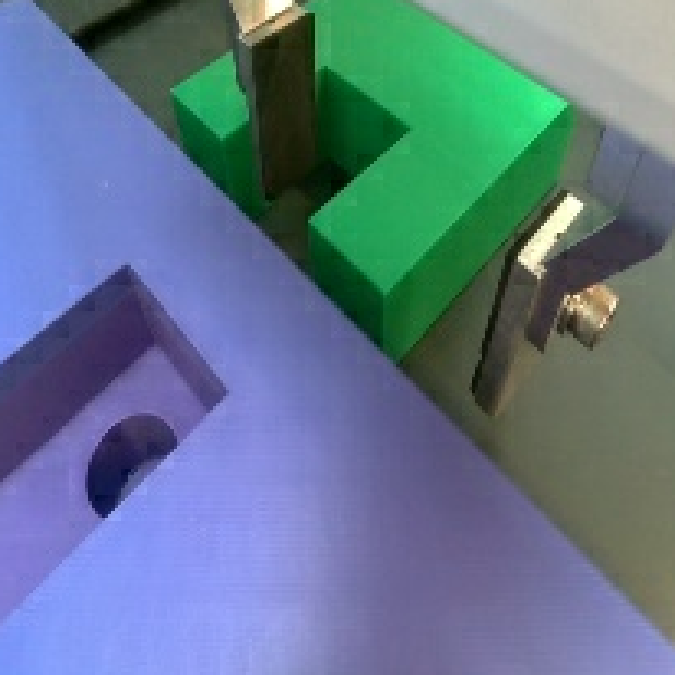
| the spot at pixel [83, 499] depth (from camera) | 10.3 centimeters. |
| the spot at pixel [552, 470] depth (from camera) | 14.0 centimeters. |
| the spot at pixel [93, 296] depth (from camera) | 10.3 centimeters. |
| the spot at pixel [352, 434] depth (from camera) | 8.5 centimeters. |
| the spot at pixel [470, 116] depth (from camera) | 16.6 centimeters. |
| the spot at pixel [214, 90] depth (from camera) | 17.6 centimeters. |
